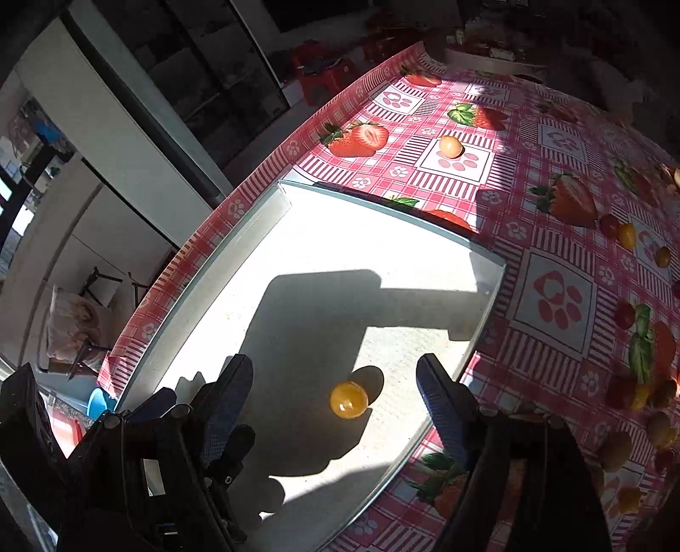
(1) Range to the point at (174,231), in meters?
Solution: 1.158 m
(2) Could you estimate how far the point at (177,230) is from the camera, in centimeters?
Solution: 116.7 cm
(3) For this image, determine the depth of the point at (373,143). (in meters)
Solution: 0.277 m
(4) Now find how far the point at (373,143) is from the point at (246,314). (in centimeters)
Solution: 24.1 cm
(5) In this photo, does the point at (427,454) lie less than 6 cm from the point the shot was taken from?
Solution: no
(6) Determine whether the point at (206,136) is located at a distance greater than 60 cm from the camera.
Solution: yes
